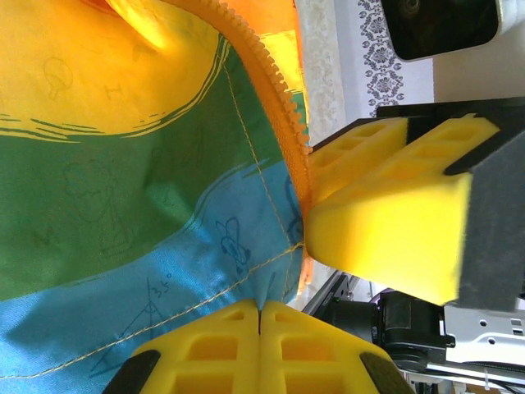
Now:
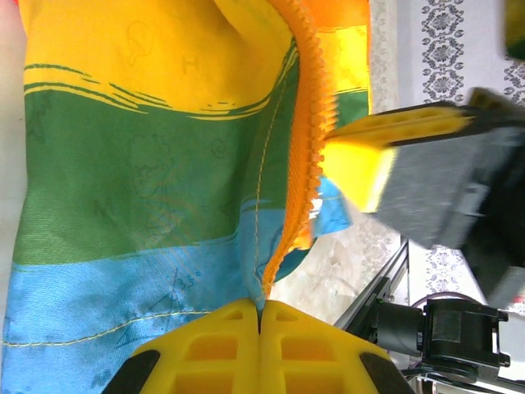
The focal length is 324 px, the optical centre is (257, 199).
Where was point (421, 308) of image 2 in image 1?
[375, 302]
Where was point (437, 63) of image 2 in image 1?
[378, 65]
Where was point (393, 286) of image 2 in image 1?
[352, 284]
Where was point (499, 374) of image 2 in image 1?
[447, 357]
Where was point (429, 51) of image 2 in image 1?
[369, 53]
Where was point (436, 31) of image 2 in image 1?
[374, 34]
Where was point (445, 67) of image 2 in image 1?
[385, 68]
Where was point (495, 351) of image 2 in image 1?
[442, 334]
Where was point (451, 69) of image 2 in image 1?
[391, 70]
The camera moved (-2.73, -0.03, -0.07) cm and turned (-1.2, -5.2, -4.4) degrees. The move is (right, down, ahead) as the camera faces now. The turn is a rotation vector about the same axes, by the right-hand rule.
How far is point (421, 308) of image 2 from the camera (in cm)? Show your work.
Match in image 1: (375, 302)
Lens distortion: small
Corrected for the turn = (375, 302) rotated by (1.2, 5.2, 4.4) degrees = (400, 308)
Shift in x = 400 - 421 = -21 px
Pixels from centre = 400 - 257 = 143 px
Depth = (focal length * move right - pixels from centre * move ahead) / shift = (324 * (-2.73) - 143 * (-0.07)) / (-21) = (-884.52 - (-10.01)) / (-21) = -874.51 / (-21) = 41.6 cm
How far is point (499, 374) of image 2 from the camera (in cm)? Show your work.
Match in image 1: (447, 357)
Lens distortion: small
Corrected for the turn = (447, 357) rotated by (1.2, 5.2, 4.4) degrees = (473, 373)
Shift in x = 473 - 499 = -26 px
Pixels from centre = 473 - 257 = 216 px
Depth = (focal length * move right - pixels from centre * move ahead) / shift = (324 * (-2.73) - 216 * (-0.07)) / (-26) = (-884.52 - (-15.12)) / (-26) = -869.4 / (-26) = 33.4 cm
